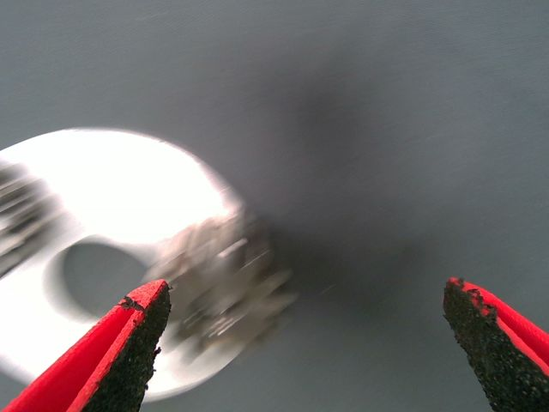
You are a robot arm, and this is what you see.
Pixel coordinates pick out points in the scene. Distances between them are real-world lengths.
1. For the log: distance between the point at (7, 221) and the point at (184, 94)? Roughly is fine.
8 cm
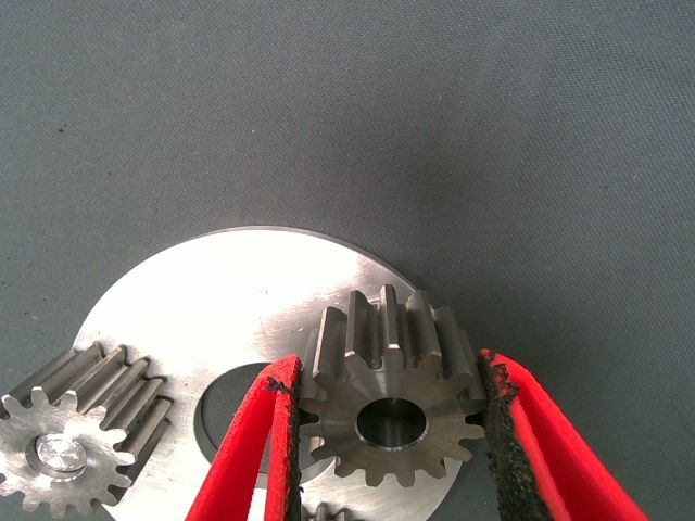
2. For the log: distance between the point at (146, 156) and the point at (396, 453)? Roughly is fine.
11 cm
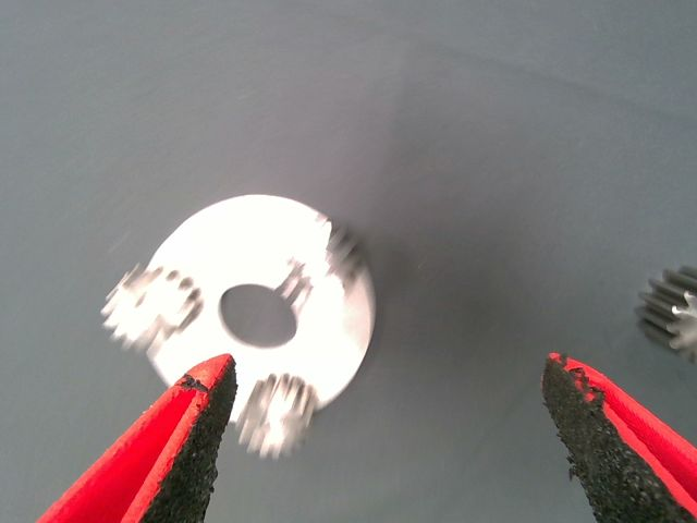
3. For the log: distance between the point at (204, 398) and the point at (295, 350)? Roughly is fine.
17 cm
